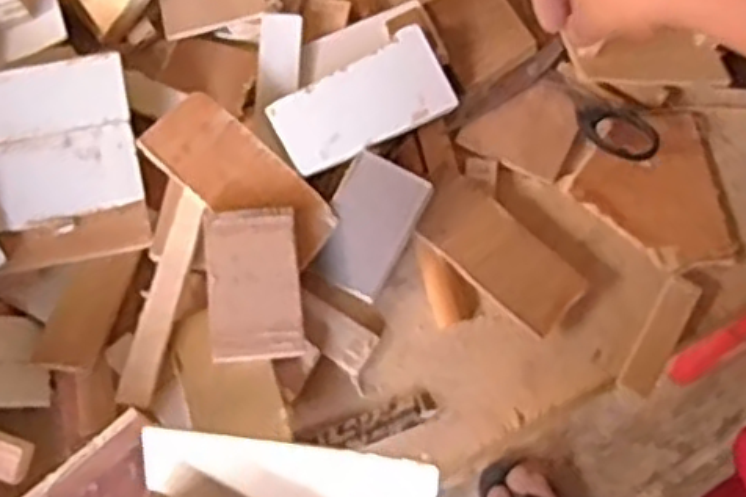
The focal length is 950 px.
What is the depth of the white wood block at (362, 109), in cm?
55.1
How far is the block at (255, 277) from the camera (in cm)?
51.3
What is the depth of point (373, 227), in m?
0.531
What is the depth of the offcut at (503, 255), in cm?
54.3
